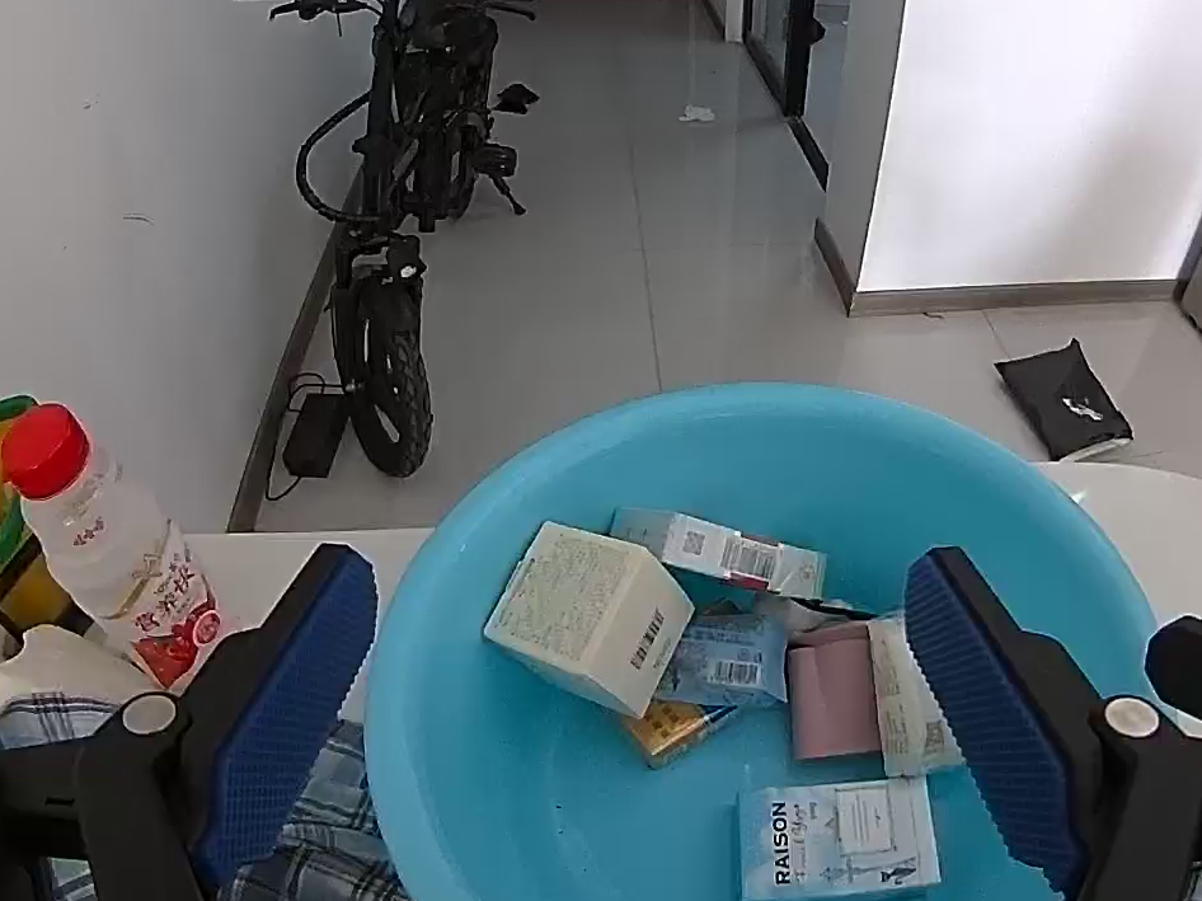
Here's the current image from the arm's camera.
Suppose the image is mirrored top-to-bottom; is the RAISON packet at (836, 848) then positioned higher in it than the pink packet at (827, 689)?
Yes.
Assuming grippers parked at each side edge of the image and the closer one picks things up, will the right gripper pick up the RAISON packet at (836, 848)?
Yes.
